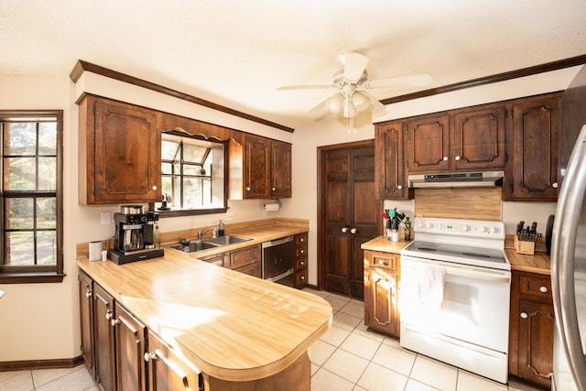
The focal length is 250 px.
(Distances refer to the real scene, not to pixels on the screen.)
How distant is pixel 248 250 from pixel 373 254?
1358 mm

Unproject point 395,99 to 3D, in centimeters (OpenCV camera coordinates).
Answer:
(110, -104, 266)

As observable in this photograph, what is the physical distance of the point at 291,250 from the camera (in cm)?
347

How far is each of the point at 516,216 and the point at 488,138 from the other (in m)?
0.78

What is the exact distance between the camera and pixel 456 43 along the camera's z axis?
1.70 meters

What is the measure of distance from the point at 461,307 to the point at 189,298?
2079 millimetres

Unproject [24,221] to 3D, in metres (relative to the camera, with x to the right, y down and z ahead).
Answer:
(-2.36, 0.22, 2.16)

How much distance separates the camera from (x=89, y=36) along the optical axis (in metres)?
1.58

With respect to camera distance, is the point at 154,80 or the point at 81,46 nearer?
the point at 81,46

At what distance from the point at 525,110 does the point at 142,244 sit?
3.48 metres

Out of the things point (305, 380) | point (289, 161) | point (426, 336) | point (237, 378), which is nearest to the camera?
point (237, 378)

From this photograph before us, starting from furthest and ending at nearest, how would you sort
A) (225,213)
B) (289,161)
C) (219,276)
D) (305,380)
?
(289,161) > (225,213) > (219,276) > (305,380)

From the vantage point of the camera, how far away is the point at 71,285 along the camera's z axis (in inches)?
82.0

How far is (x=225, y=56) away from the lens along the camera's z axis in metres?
1.83

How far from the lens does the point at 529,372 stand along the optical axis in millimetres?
1828

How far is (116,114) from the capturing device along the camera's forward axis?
80.6 inches

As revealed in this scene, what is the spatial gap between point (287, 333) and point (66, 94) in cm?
260

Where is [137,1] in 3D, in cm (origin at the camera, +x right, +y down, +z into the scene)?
(-82, -102, 130)

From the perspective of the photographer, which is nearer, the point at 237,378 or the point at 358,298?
the point at 237,378

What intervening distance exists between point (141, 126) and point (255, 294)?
1827 mm

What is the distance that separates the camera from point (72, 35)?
61.7 inches

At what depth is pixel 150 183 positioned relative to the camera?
226cm

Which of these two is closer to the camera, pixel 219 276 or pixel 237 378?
pixel 237 378
